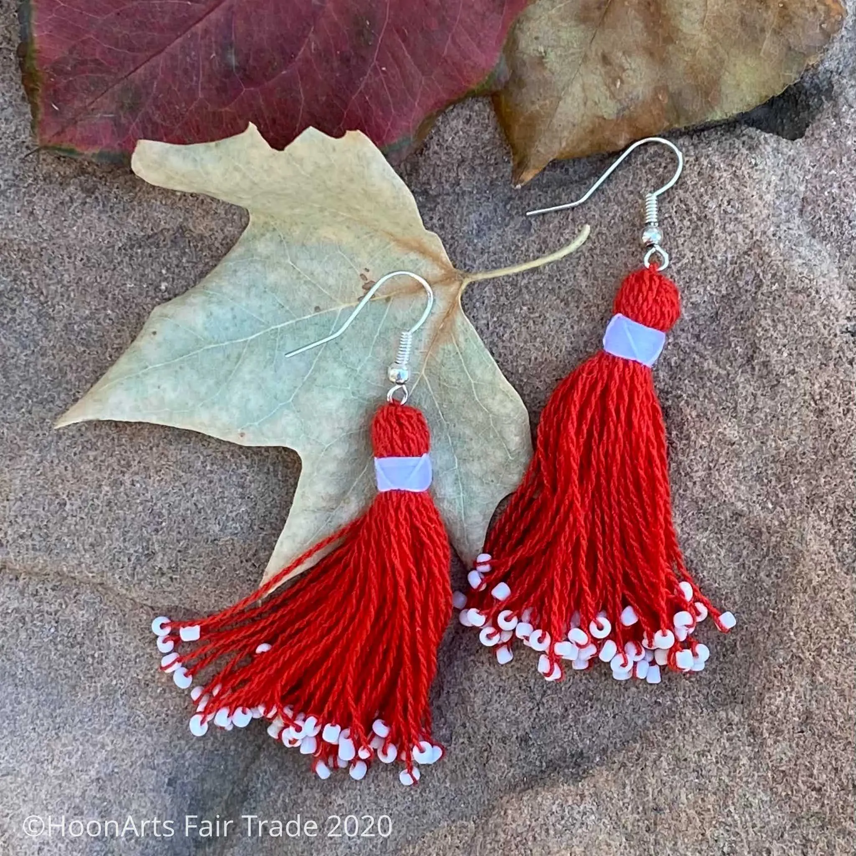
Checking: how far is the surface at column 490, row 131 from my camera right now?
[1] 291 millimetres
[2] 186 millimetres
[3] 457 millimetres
2
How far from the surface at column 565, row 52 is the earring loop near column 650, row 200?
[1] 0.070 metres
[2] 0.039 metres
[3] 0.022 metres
3
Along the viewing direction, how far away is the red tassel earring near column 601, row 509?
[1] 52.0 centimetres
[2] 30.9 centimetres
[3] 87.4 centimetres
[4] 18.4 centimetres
4
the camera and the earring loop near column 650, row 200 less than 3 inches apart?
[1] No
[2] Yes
1
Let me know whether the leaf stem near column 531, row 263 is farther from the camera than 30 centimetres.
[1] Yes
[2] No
2
